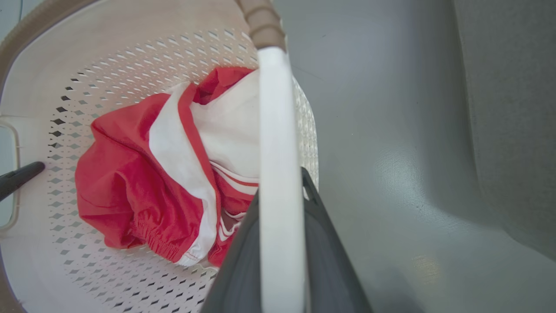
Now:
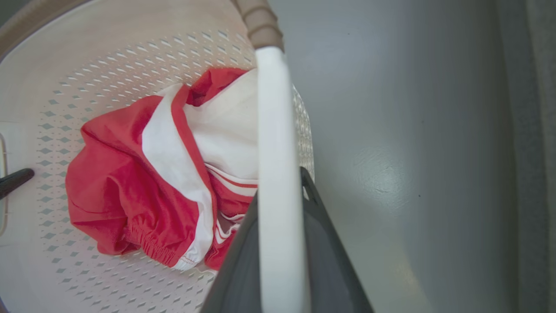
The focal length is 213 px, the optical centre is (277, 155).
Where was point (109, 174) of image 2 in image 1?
[117, 170]
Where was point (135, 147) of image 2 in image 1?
[143, 143]
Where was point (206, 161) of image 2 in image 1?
[211, 159]
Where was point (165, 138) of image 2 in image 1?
[172, 135]
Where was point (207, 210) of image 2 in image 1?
[211, 208]
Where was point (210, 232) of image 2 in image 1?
[213, 229]
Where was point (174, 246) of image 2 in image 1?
[178, 242]
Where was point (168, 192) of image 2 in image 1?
[173, 189]
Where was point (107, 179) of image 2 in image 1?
[115, 174]
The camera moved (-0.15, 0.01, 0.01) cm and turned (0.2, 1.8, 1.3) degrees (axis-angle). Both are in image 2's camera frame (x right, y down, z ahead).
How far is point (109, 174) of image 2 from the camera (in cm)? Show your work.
In image 1: (117, 170)
Lens distortion: small
Without the rotation = (117, 170) rotated by (-0.2, -1.8, -1.3) degrees = (107, 175)
Parallax in x = 107 - 109 = -2 px, too small to triangulate
Depth by eye ≈ 17.1 cm
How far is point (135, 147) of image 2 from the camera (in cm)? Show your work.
In image 1: (143, 143)
Lens distortion: small
Without the rotation = (143, 143) rotated by (-0.2, -1.8, -1.3) degrees = (133, 147)
Parallax in x = 133 - 135 = -2 px, too small to triangulate
Depth by eye ≈ 17.0 cm
